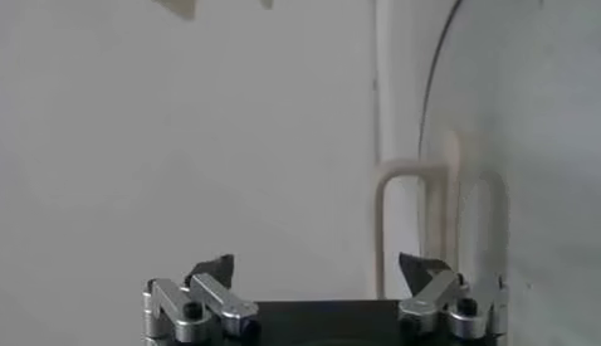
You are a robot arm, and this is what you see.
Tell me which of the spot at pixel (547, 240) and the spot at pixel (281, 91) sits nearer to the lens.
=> The spot at pixel (547, 240).
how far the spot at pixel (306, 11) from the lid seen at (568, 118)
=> 470 mm.
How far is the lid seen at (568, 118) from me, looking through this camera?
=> 165 mm.
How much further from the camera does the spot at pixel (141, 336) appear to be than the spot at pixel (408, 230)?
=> 183 mm.
